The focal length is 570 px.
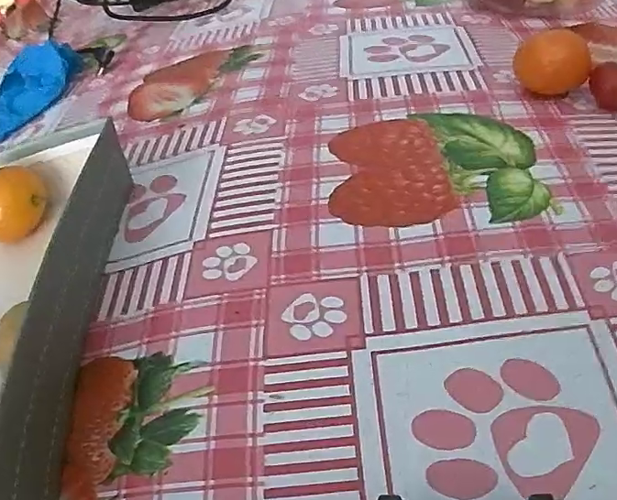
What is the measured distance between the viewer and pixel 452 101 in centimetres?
25.6

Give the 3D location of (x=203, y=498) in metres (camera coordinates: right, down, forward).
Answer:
(-0.030, 0.061, 0.133)

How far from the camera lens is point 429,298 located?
0.167 metres

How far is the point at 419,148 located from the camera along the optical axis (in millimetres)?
229

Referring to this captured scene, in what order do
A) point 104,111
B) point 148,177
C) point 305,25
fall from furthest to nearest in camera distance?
point 305,25 → point 104,111 → point 148,177

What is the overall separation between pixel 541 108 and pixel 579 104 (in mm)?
22

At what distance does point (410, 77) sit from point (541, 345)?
0.585 ft

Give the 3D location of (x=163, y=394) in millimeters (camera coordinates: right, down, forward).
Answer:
(-44, 40, 160)

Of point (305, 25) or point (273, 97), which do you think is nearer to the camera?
point (273, 97)

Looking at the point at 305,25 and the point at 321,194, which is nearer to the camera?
the point at 321,194

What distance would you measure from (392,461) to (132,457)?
0.242ft

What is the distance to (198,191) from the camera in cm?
23.2

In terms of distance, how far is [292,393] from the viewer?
15.1cm

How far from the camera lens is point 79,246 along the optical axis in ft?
0.620

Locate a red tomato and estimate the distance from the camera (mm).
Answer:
[611,87], 227 mm

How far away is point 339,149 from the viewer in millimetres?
237

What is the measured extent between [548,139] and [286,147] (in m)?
0.112

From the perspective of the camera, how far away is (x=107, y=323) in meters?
0.188
